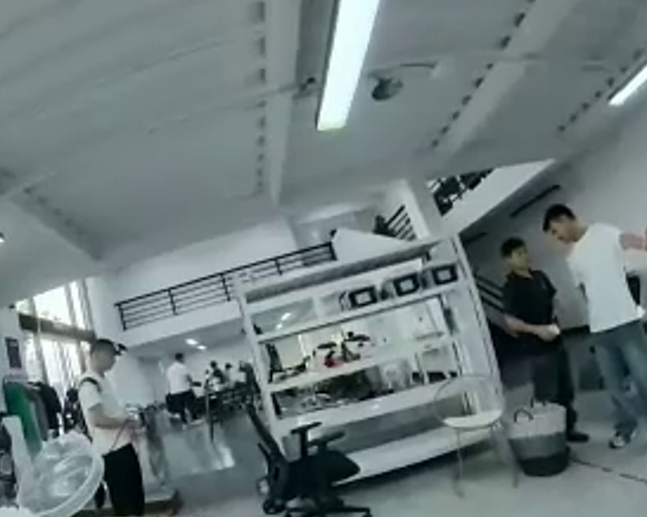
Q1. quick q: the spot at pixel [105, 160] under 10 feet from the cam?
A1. Yes.

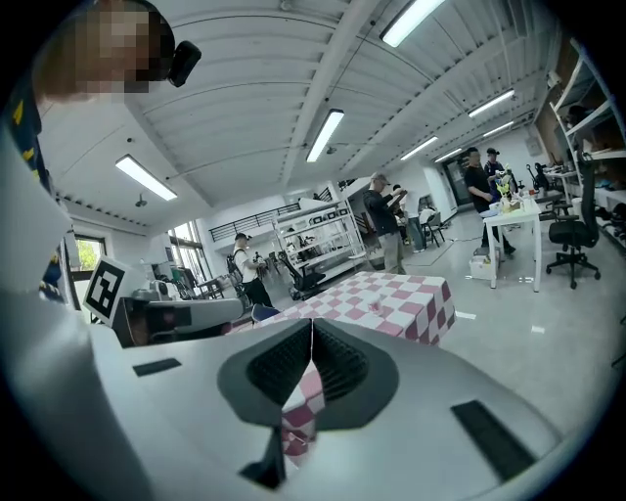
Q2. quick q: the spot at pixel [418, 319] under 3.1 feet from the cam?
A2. Yes.

